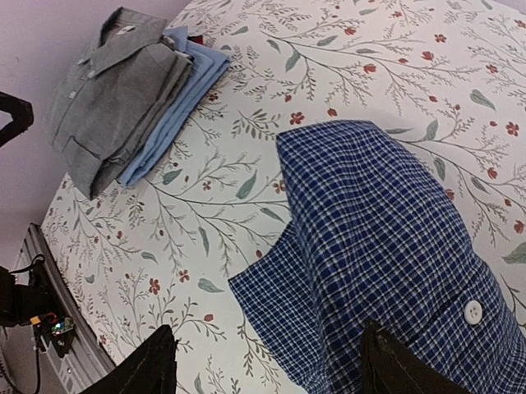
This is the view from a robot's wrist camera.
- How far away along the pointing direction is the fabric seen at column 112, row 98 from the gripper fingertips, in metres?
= 0.272
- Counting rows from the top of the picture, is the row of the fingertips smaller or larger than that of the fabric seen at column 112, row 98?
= larger
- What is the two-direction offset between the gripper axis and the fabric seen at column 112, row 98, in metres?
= left 0.196, up 0.069
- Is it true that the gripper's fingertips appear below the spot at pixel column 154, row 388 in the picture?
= no
